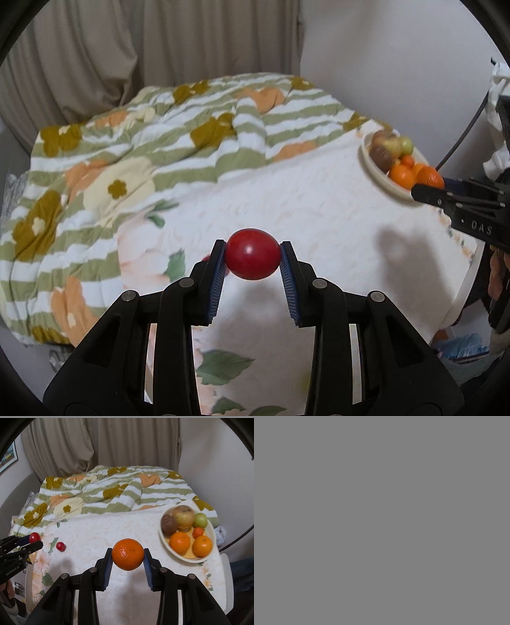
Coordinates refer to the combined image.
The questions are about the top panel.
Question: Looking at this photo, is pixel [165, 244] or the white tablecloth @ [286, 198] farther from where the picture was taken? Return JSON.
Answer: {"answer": "white tablecloth @ [286, 198]"}

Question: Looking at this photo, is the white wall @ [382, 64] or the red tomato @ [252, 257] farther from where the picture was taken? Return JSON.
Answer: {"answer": "white wall"}

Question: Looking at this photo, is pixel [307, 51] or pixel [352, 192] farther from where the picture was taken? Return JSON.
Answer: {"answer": "pixel [307, 51]"}

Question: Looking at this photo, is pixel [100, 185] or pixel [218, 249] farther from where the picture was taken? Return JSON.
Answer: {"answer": "pixel [100, 185]"}

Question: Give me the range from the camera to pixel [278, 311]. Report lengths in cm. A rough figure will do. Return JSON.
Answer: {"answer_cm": 21}

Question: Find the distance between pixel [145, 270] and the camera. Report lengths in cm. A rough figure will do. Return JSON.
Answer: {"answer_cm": 23}

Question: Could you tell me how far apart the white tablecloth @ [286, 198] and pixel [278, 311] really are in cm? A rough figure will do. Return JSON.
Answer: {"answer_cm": 17}

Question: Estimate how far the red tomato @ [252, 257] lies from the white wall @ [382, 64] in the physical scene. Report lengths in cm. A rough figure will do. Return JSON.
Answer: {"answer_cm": 109}

